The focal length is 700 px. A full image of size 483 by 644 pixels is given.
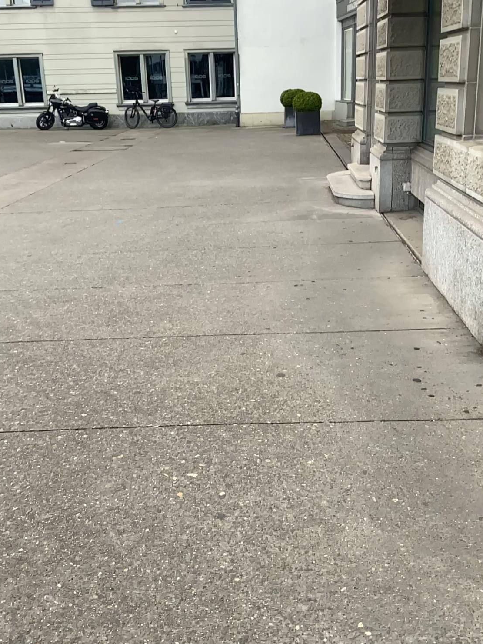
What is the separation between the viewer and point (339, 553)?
2301 millimetres

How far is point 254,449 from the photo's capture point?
295 centimetres

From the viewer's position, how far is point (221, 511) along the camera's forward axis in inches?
100

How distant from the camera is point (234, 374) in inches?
145

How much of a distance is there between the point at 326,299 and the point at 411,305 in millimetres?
583

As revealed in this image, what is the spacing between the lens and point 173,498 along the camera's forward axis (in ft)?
8.65

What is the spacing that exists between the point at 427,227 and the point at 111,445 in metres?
2.72

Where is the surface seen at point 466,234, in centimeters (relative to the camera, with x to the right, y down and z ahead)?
(132, -51, 402)

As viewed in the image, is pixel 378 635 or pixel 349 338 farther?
pixel 349 338

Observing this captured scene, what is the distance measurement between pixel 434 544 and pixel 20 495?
5.03 feet

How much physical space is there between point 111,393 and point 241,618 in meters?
1.69

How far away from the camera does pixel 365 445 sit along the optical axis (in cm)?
294

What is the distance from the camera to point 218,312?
4.66 meters

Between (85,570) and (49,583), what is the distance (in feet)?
0.38

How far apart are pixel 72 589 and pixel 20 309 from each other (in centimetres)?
292

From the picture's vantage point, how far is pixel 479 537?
235cm

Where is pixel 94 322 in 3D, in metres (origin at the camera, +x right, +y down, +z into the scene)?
(-0.95, 0.00, 4.52)

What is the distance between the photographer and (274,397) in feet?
11.2

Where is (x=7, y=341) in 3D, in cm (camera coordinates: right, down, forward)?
(-143, 12, 427)
